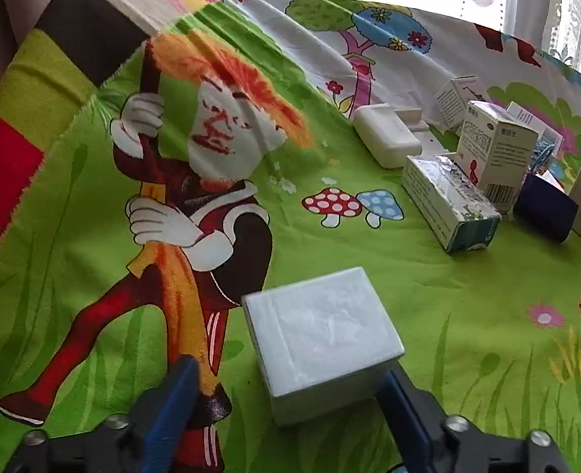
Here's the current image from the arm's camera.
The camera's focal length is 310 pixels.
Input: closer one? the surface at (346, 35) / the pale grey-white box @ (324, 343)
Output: The nearer one is the pale grey-white box @ (324, 343).
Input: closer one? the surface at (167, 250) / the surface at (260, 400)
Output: The nearer one is the surface at (260, 400).
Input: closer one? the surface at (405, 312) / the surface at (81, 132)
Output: The nearer one is the surface at (81, 132).
